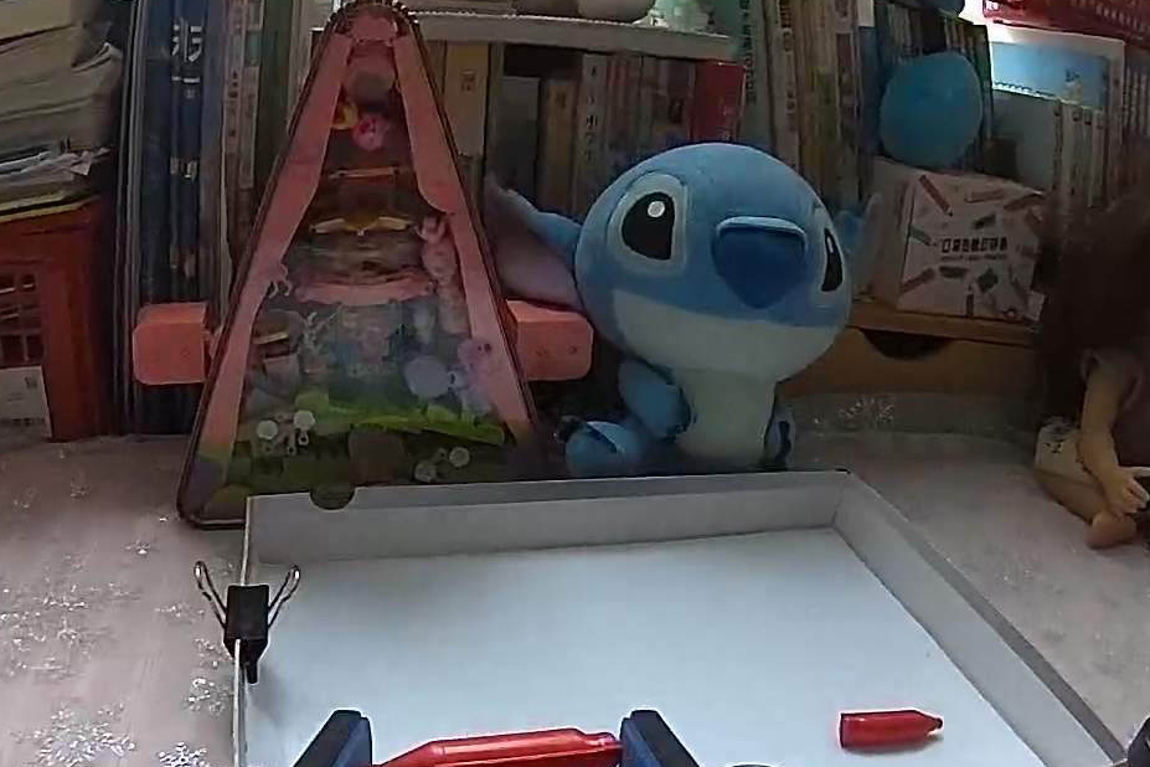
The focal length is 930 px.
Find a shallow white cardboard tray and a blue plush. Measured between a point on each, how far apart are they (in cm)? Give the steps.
Shallow white cardboard tray: at (744, 610), depth ≈ 40.6 cm
Blue plush: at (710, 263), depth ≈ 42.2 cm
Offset in the image plane ≈ 16.2 cm
Depth offset = 42.2 − 40.6 = 1.6 cm
Total distance = √(offset in the image plane² + depth offset²) = √(16.2² + 1.6²) = 16.3 cm
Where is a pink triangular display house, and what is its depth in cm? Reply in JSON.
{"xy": [366, 353], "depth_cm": 43.4}
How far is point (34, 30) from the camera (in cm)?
37.8
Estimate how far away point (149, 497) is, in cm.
45.0
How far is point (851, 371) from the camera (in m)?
0.576
